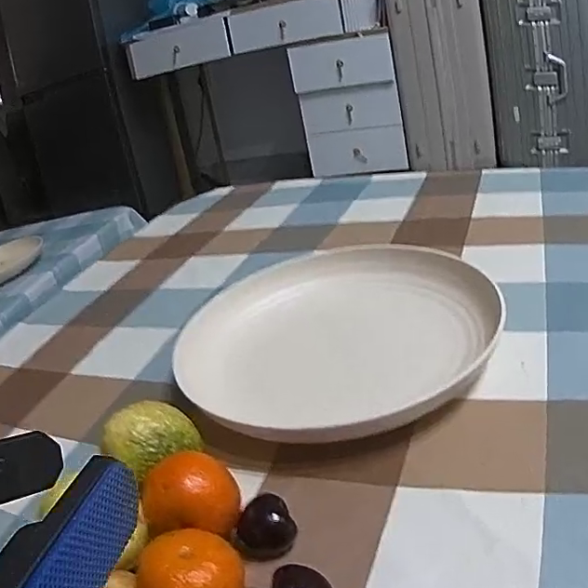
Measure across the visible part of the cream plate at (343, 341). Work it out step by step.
Actual size ≈ 20.6 cm
Edges: (175, 381), (503, 308)
Apparent size = √((503 − 175)² + (381 − 308)²) = 336 px
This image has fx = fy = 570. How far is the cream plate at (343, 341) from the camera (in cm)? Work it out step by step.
Depth = focal length × actual size ÷ apparent size = 570 × 20.6 ÷ 336 = 34.9 cm
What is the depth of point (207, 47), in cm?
193.9
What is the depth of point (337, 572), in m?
0.226
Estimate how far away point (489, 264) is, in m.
0.459
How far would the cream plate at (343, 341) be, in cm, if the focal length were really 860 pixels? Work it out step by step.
Depth = focal length × actual size ÷ apparent size = 860 × 20.6 ÷ 336 = 52.7 cm
